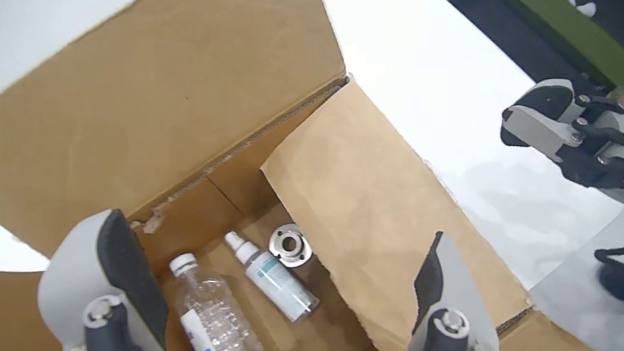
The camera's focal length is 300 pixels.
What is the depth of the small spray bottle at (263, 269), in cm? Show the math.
Physical size: about 14.6 cm
Opposite edges: (227, 233), (309, 315)
Size in pixels = sqrt((309 - 227)^2 + (315 - 233)^2) = 116 px
Distance = focal length * physical size / size in pixels = 300 * 14.6 / 116 = 37.8 cm
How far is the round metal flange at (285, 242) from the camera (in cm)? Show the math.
Physical size: about 5.7 cm
Opposite edges: (276, 228), (300, 265)
Size in pixels = sqrt((300 - 276)^2 + (265 - 228)^2) = 44 px
Distance = focal length * physical size / size in pixels = 300 * 5.7 / 44 = 38.9 cm
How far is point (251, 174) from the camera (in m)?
0.32
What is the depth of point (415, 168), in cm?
25.0
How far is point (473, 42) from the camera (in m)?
0.44
